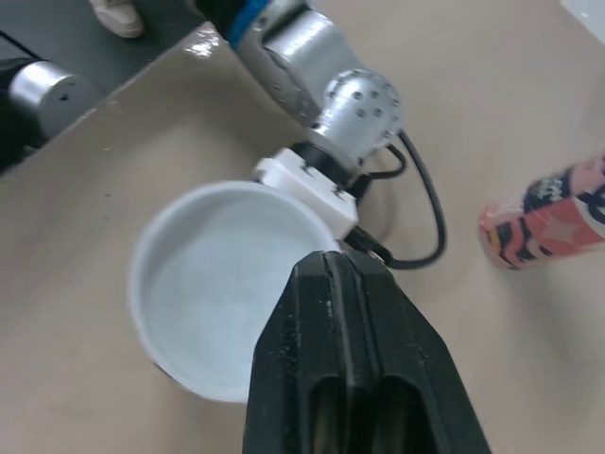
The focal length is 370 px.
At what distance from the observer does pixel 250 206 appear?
0.123 metres

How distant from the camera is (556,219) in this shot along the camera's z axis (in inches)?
10.56

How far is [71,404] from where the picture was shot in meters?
0.209

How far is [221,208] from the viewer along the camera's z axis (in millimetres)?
122

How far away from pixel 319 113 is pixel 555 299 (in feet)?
0.918

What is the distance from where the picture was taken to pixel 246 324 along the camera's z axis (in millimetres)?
119

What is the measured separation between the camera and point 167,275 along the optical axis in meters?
0.118

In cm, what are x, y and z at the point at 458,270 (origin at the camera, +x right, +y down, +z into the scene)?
(13.3, 3.4, 31.5)

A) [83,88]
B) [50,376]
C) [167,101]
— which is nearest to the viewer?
[50,376]

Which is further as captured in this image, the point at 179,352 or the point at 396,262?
the point at 396,262

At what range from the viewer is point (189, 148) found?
274 millimetres

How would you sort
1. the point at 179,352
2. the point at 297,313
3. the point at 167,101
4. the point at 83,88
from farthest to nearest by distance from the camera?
the point at 83,88 → the point at 167,101 → the point at 179,352 → the point at 297,313

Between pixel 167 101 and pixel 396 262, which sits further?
pixel 167 101

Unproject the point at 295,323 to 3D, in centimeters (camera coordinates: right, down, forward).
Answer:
(-0.1, 1.6, 6.4)

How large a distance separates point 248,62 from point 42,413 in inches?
9.70

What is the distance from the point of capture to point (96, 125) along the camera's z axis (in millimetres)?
261

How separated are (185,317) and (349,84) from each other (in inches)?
7.21

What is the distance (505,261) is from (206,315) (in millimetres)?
296

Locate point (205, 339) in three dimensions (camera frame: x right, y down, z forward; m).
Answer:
(-0.030, 0.034, 0.116)

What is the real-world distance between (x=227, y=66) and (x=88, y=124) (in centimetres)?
11.6

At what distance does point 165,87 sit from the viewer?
0.932ft

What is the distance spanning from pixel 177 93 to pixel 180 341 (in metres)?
0.229

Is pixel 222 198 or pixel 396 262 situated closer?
pixel 222 198
